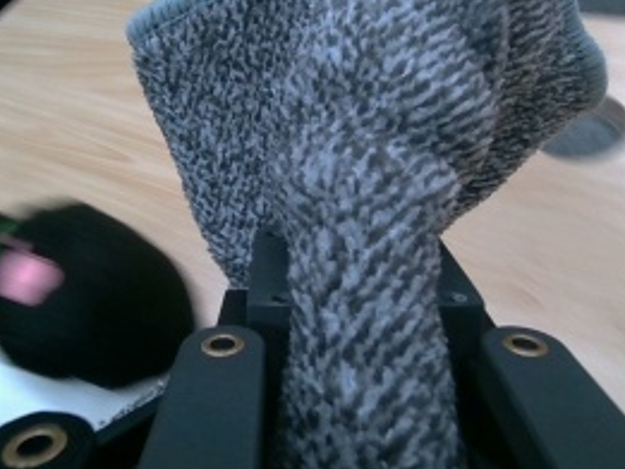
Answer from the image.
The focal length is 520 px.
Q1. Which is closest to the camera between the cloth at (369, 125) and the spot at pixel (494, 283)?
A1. Looks like the cloth at (369, 125).

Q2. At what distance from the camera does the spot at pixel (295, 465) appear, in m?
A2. Estimated at 0.067m.

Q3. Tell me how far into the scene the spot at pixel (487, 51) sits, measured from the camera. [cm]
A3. 8.2cm, roughly.

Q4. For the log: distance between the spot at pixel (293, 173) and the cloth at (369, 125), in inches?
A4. My estimate is 0.5in.

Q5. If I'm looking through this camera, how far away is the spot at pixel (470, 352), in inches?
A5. Around 3.1in.

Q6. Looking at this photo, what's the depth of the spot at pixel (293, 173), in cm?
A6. Somewhere near 8.0cm.

